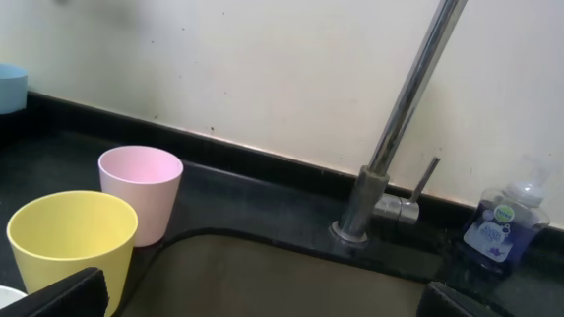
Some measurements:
**Which vertical rule-of-thirds line is the faucet farther from: right or left?
(a) right
(b) left**
b

**Shifting the yellow cup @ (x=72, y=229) which way, left or right in the camera view, would widen the horizontal gap between it and the faucet?
(a) left
(b) right**
a

**If a depth image from this camera shows near things brighter, would the yellow cup appear brighter than the faucet?
(a) yes
(b) no**
a

**Suppose a fan blew on the yellow cup from the side that faces the centre of the picture. Which way would it get pushed, left or right?
(a) right
(b) left**
b

